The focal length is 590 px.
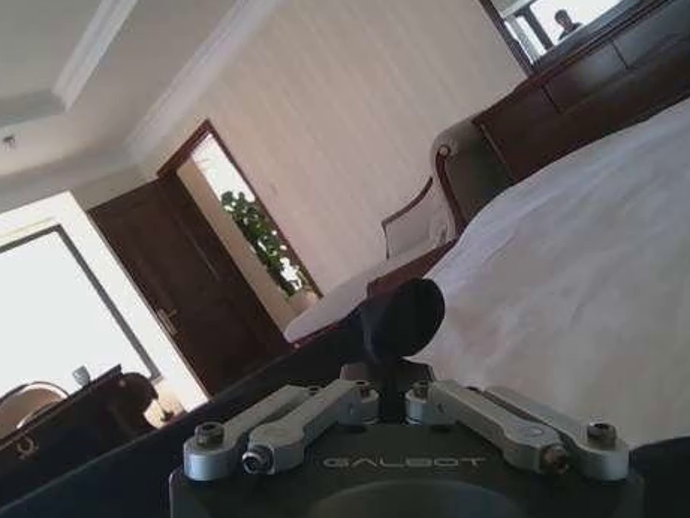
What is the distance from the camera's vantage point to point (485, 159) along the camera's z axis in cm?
316.6

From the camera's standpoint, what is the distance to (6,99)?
3.697m

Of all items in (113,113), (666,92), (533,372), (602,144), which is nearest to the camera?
(533,372)

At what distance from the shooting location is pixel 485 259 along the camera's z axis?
883mm

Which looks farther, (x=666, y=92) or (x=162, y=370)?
(x=162, y=370)

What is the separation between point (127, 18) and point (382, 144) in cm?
173.0

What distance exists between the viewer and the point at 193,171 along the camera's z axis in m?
5.269

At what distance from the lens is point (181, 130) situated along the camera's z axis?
194.33 inches

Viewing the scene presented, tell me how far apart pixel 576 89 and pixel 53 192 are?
12.999 feet

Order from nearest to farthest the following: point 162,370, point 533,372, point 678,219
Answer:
point 533,372
point 678,219
point 162,370

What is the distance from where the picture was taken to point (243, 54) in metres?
4.257

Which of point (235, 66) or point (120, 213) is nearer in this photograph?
point (235, 66)

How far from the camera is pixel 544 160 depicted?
2904mm

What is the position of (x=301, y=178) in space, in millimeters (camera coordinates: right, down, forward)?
(-329, -607, 4431)

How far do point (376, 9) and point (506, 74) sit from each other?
0.918 metres

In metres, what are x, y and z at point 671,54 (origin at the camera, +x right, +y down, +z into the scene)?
(1.391, -0.872, 2.431)

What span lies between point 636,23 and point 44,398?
4419 mm

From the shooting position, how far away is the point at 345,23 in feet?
12.190

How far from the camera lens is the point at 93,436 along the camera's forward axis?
3.135 meters

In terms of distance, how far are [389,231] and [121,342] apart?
2659 millimetres

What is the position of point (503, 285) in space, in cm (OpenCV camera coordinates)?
(19.6, 3.2, 72.3)

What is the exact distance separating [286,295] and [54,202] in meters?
2.148

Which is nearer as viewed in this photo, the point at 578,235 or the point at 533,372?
the point at 533,372
